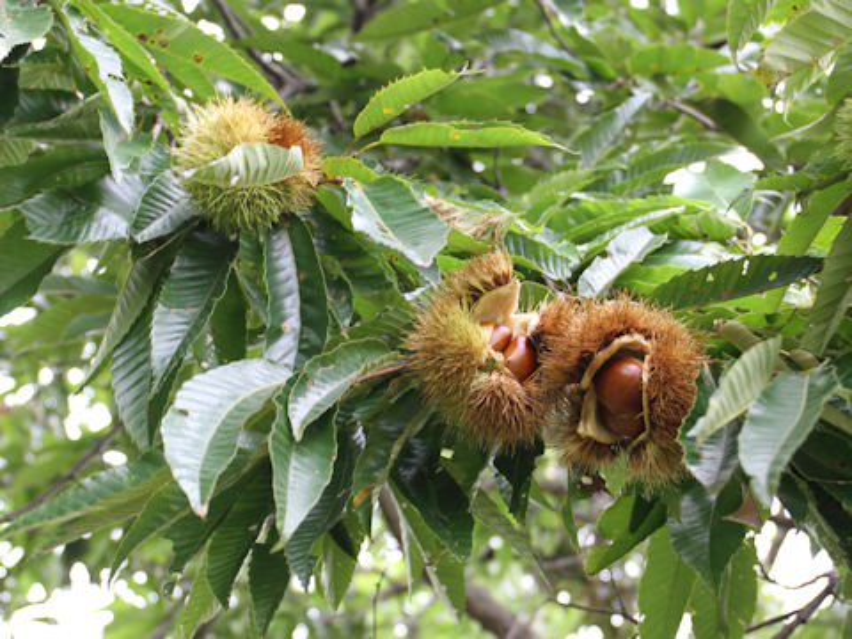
3.8 cm of clearance, enough for the castanea crenata at 480,354? Answer yes or no.
no

How long is the brown chestnut nut at 622,394 at its longest point?
My estimate is 2.8 cm.

Tell me how long the fruit cluster on branch at 556,370 is, end to end.
I'd say 10.3 cm.

